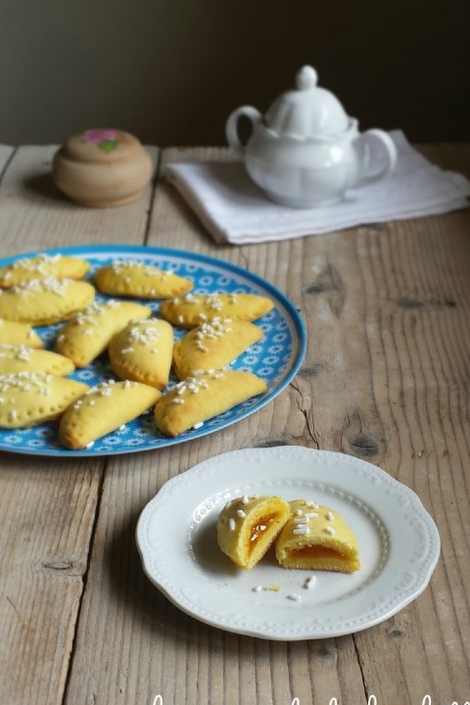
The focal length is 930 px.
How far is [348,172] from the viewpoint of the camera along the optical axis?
1.41 m

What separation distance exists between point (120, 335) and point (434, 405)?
0.36 meters

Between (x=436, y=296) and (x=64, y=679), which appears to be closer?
(x=64, y=679)

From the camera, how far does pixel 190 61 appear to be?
226cm

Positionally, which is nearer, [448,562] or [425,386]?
[448,562]

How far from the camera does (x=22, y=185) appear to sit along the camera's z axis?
1.56 metres

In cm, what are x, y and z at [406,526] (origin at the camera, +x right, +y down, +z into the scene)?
(15, 15, 79)

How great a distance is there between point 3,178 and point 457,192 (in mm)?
760

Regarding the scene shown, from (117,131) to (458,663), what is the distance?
1072 millimetres

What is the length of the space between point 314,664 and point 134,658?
5.3 inches

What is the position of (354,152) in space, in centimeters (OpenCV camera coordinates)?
(18, -30, 141)

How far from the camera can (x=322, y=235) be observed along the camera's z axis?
139cm

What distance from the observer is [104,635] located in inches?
28.4

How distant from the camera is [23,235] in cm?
141

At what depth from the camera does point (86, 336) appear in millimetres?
1072

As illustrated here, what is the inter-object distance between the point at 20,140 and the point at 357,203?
47.9 inches

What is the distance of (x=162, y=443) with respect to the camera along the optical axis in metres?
0.91

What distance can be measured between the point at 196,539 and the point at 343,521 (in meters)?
0.12

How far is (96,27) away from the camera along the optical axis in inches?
87.2

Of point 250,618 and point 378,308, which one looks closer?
point 250,618

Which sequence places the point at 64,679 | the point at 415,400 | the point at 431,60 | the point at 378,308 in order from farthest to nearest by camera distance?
the point at 431,60
the point at 378,308
the point at 415,400
the point at 64,679

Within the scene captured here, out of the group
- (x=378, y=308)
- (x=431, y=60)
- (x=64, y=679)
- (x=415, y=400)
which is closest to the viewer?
(x=64, y=679)

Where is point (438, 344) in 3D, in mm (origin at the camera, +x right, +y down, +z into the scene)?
(244, -10, 1117)
